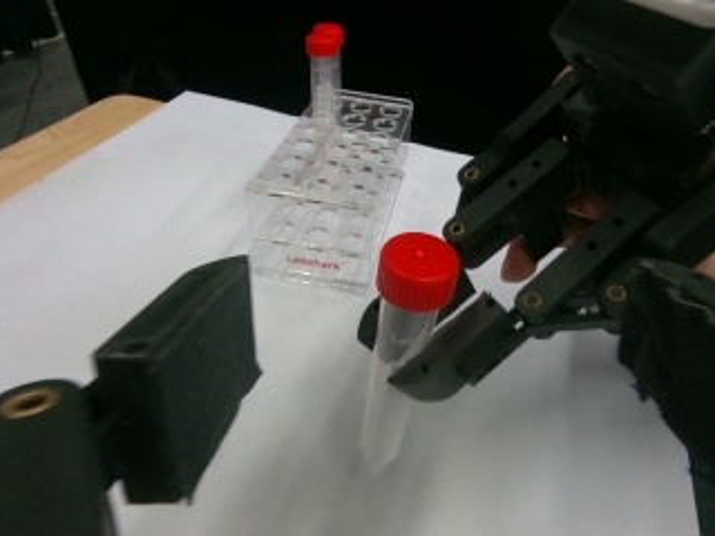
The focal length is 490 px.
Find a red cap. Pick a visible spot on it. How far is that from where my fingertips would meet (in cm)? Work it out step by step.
Where the fingertips would meet: pixel (434, 300), depth: about 11.4 cm
Red cap: pixel (418, 273), depth: about 12.3 cm
Forward = object depth - fingertip depth = 12.3 - 11.4 = 0.9 cm
Right of the fingertips: about -0.3 cm
Down from the fingertips: about -0.6 cm
Total distance = sqrt(forward^2 + right^2 + down^2) = sqrt(0.9^2 + (-0.3)^2 + (-0.6)^2) = 1.1 cm
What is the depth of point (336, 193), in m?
0.302
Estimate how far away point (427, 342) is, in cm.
14.5
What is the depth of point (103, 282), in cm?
32.0
